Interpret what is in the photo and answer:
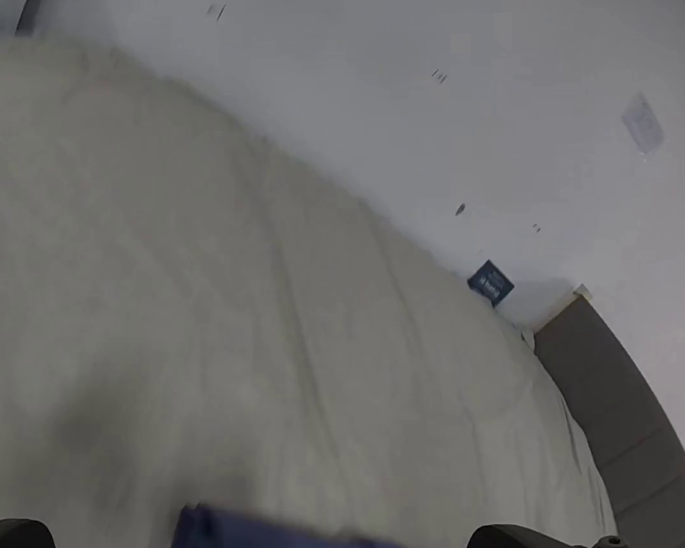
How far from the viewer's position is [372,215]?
0.995 m

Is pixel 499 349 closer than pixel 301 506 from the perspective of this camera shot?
No

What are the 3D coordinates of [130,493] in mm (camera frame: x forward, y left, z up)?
(145, 109, -114)

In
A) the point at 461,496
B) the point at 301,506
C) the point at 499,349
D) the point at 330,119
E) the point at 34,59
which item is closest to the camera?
the point at 301,506

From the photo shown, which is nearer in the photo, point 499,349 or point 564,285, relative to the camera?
point 499,349

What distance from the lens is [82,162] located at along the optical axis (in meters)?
0.326

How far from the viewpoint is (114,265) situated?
255 mm

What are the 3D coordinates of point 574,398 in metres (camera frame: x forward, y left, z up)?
(1.019, -0.777, -0.355)

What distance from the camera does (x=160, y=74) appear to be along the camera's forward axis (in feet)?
2.787

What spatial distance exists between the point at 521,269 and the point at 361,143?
0.744m

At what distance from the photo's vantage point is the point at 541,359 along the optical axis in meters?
1.228

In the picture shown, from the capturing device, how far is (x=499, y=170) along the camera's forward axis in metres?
1.142

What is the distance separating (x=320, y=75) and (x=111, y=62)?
0.562 metres

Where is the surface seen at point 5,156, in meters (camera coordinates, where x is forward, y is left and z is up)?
(0.252, 0.323, 0.141)

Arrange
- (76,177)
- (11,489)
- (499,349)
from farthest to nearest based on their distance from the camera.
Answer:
(499,349)
(76,177)
(11,489)

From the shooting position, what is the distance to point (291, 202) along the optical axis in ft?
2.033

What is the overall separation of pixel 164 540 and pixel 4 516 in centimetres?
8.6

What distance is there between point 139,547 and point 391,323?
0.439 metres

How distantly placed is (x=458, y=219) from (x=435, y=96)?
0.407 metres

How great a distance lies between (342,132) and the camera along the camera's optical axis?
1.066 metres

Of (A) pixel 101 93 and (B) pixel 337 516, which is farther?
(A) pixel 101 93

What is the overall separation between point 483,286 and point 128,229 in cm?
127.3

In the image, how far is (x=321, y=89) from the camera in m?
1.002
